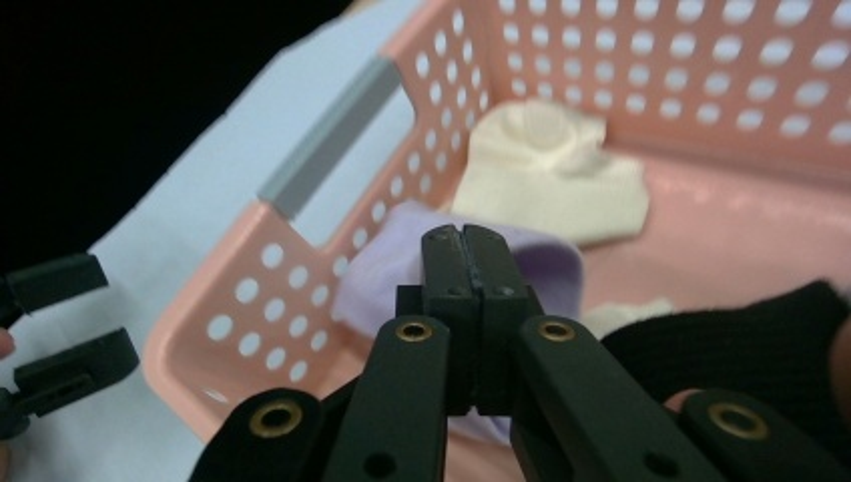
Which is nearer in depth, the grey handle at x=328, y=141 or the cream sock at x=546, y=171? The grey handle
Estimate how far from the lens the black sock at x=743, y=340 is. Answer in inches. Around 4.4in
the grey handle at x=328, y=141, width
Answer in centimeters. Around 1.5cm
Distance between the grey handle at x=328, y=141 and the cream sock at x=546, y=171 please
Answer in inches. Around 4.1in
